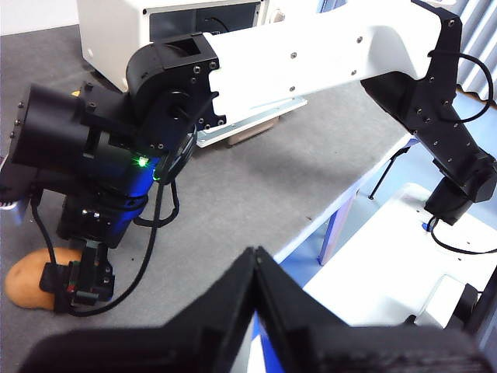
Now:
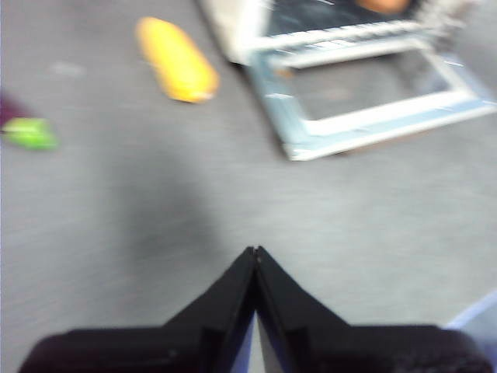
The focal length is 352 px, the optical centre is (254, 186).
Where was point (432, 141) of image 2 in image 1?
[280, 125]
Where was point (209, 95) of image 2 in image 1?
hidden
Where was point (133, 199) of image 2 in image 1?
hidden
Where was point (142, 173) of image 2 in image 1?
hidden
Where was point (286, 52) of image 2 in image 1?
hidden
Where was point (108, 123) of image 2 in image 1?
hidden
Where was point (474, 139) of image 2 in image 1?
[305, 120]
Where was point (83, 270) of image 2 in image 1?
hidden
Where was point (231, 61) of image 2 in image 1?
hidden
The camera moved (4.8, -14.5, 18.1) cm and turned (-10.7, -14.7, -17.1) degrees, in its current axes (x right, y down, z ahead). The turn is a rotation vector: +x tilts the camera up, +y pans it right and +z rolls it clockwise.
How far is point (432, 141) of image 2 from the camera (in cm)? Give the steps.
Same point in image 1: (280, 125)
Lens distortion: small
Without the rotation = (280, 125) rotated by (10.7, 14.7, 17.1) degrees = (407, 75)
Shift in y = 75 - 141 = -66 px
Pixels from centre = 75 - 186 = -111 px
Depth = (focal length * move down - pixels from centre * move ahead) / shift = (352 * (-14.5) - (-111) * 18.1) / (-66) = (-5104 - (-2009.1)) / (-66) = -3094.9 / (-66) = 46.9 cm
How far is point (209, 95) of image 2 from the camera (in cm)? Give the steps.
Same point in image 1: hidden, so can't triangulate
Depth: about 44.0 cm
